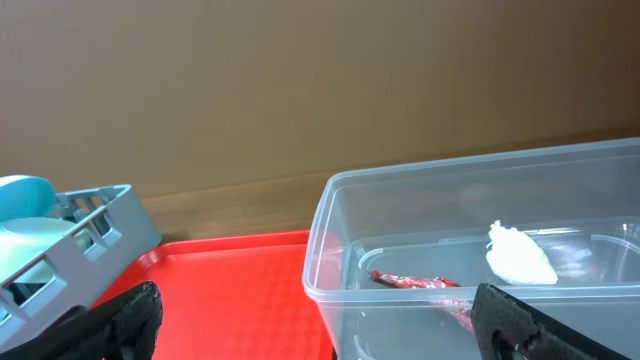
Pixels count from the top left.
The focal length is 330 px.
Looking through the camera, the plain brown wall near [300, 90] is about 0.57 metres away.
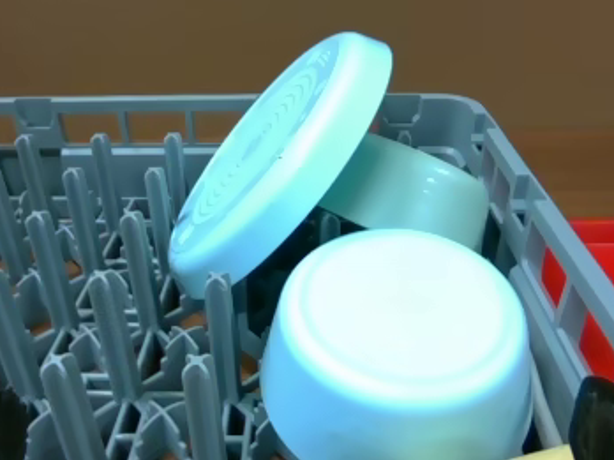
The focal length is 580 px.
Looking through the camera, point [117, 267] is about 0.39 metres away.
